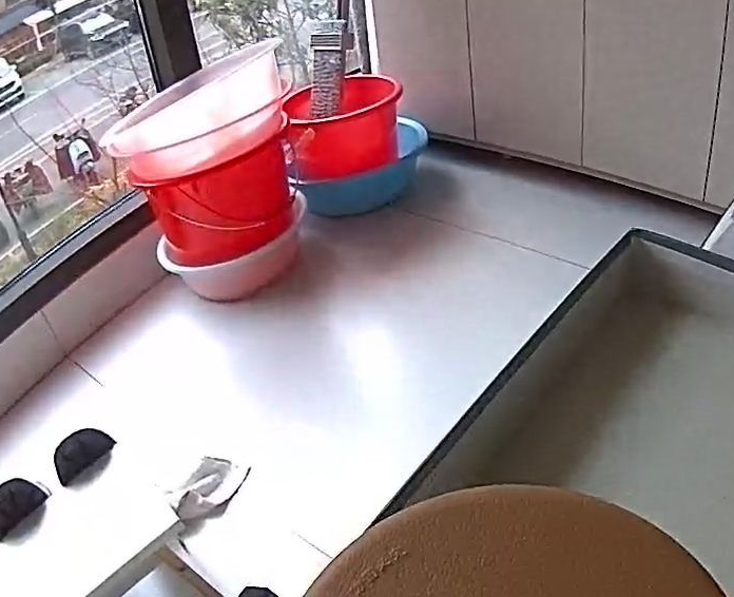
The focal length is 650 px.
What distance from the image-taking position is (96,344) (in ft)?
4.325

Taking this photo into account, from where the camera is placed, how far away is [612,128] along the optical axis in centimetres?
126.4

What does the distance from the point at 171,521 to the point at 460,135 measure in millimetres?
1197

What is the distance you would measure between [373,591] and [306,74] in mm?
1655

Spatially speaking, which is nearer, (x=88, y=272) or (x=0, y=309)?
(x=0, y=309)

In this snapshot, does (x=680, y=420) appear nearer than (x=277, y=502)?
Yes

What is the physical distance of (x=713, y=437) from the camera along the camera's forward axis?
220 millimetres

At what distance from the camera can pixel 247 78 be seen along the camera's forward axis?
1.109 m

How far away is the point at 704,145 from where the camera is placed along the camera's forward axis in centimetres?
112.9

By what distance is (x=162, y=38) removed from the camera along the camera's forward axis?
4.247 ft

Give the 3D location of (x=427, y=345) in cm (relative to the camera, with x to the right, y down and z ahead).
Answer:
(10.4, 8.1, 110.7)

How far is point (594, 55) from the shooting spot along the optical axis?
1197mm

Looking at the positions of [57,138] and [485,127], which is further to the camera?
[485,127]

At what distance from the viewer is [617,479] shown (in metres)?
0.214

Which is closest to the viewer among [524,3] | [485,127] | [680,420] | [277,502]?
[680,420]

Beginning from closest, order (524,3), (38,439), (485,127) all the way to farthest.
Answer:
1. (38,439)
2. (524,3)
3. (485,127)

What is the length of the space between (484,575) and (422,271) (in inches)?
46.86

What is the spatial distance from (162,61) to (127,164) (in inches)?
13.73

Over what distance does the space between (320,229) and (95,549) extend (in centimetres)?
93.8

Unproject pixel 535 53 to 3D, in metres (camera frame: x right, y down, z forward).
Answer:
(0.330, -0.537, 1.293)

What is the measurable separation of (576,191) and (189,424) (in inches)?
38.04

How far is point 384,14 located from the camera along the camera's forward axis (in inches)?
59.93

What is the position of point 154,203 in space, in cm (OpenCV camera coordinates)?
(-41.8, -19.6, 121.7)
